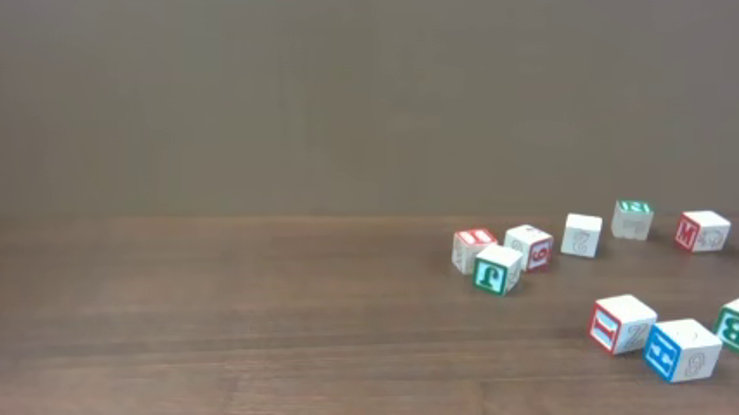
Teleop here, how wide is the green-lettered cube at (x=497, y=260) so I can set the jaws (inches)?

1.5 in.

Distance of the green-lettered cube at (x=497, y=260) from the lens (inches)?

18.1 in.

